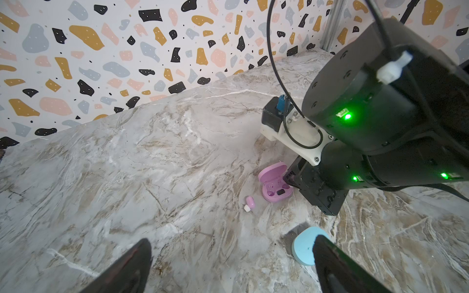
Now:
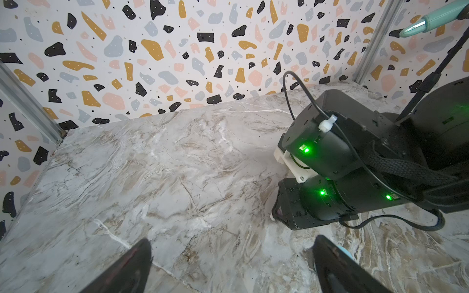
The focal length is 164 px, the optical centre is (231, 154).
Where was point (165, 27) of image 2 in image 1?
[96, 7]
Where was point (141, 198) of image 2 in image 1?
[101, 214]
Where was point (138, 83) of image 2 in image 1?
[80, 81]
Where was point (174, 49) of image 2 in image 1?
[115, 35]
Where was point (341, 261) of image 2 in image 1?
on the gripper
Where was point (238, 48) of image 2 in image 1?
[192, 25]
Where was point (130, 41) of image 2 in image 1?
[54, 29]
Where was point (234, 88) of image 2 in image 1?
[197, 72]
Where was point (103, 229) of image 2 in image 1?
[59, 258]
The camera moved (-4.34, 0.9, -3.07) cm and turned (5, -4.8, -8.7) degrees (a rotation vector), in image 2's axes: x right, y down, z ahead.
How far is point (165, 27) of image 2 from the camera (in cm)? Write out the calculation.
Match in image 1: (96, 7)
Lens distortion: small, but non-square pixels can throw off triangulation
Depth: about 45.7 cm
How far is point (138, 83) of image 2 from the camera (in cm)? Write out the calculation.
Match in image 1: (80, 81)
Lens distortion: small, but non-square pixels can throw off triangulation
Depth: about 52.6 cm
